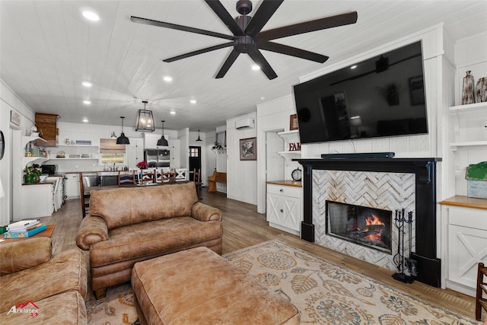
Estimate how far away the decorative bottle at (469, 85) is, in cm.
242.8
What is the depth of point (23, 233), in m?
2.025
